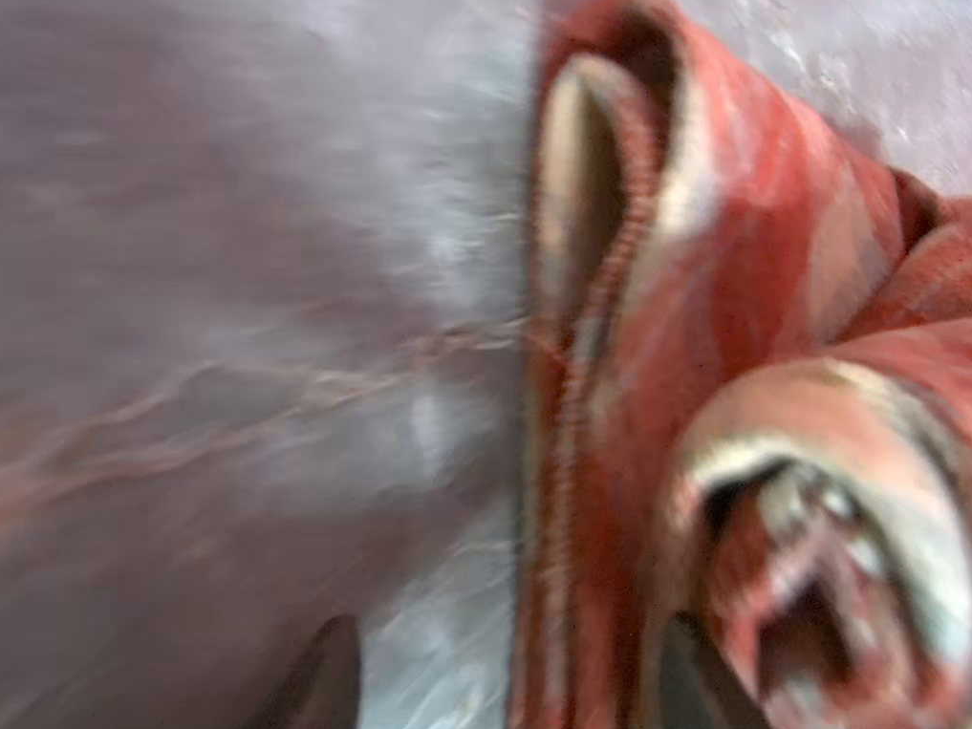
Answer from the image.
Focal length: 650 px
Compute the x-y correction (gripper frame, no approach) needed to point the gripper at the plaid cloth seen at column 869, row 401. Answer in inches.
2.0 to the right, 1.3 up
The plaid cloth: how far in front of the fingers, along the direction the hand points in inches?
0.5
